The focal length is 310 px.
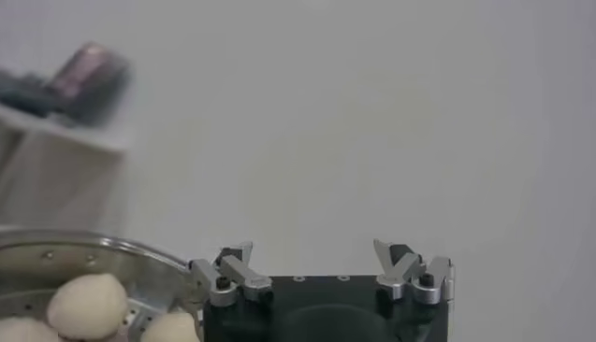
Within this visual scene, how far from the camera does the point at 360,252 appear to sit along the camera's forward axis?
0.570 metres

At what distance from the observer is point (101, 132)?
1065mm

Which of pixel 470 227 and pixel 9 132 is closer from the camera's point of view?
pixel 470 227

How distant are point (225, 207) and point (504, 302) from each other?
22.57 inches

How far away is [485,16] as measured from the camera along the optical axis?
0.601 m

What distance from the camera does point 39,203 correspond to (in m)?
1.160

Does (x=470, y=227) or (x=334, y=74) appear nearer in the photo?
(x=470, y=227)

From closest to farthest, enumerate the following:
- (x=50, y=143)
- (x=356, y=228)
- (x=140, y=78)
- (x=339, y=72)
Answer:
(x=356, y=228) < (x=339, y=72) < (x=140, y=78) < (x=50, y=143)

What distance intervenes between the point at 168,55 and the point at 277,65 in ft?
1.538

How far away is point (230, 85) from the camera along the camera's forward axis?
867mm

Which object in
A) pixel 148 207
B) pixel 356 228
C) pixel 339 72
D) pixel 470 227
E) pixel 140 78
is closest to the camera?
pixel 470 227

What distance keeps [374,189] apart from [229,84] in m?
0.518

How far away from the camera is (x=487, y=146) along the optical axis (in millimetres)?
523

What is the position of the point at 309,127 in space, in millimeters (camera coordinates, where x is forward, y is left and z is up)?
(707, -26, 99)

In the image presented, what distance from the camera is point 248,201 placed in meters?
0.717

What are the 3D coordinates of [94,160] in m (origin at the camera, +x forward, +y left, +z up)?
(1.070, 0.711, 0.037)

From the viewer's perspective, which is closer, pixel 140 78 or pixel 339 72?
pixel 339 72

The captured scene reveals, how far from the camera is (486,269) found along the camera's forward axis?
1.561 feet

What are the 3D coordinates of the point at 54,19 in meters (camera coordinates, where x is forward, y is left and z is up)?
(1.254, 0.985, 0.614)

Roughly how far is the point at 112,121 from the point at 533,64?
1200 mm

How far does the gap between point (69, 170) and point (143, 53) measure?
0.507 metres

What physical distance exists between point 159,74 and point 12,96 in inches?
15.39

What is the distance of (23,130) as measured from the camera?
4.506 ft
